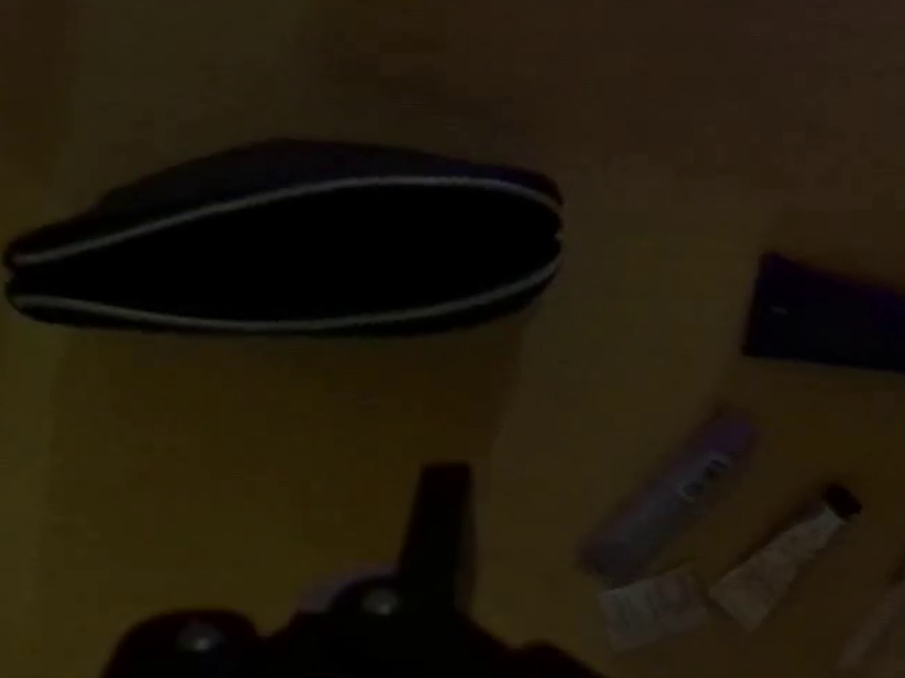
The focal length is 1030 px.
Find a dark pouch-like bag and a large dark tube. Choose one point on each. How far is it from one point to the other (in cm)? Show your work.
Dark pouch-like bag: at (286, 254), depth ≈ 32.5 cm
Large dark tube: at (859, 319), depth ≈ 46.0 cm
Difference across the image ≈ 21.9 cm
Depth difference = 46.0 - 32.5 = 13.5 cm
Distance = √(difference across the image² + depth difference²) = √(21.9² + 13.5²) = 25.7 cm
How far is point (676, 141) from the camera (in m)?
0.440
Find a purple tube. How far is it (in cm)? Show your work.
Position in the image: (669, 496)
Opposite edges: (596, 577), (747, 415)
Size in pixels = √((747 - 596)² + (577 - 415)²) = 221 px
Actual size ≈ 10.5 cm
Depth = focal length · actual size / size in pixels = 1030 · 10.5 / 221 = 48.9 cm
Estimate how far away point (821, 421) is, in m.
0.480
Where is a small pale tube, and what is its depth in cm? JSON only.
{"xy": [775, 563], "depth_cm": 49.2}
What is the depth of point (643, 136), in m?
0.438
